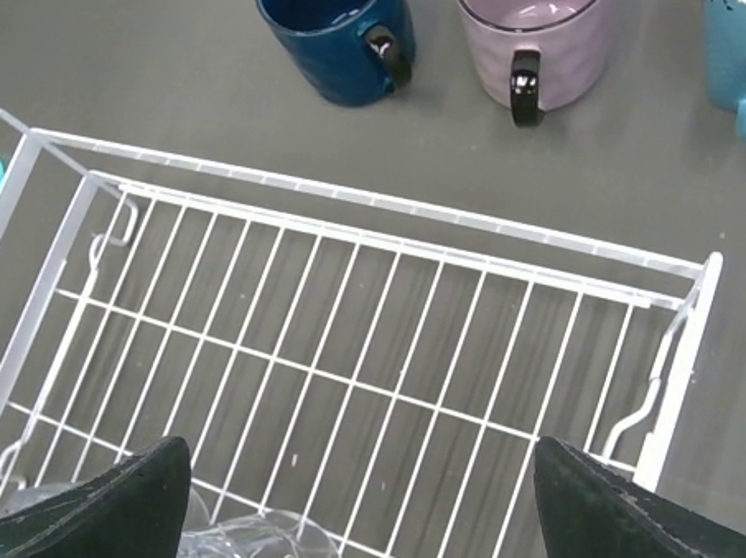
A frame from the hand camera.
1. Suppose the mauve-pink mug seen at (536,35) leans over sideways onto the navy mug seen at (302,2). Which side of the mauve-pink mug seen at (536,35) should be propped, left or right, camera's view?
left
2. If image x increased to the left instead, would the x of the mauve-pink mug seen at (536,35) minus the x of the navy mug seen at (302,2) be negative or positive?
negative
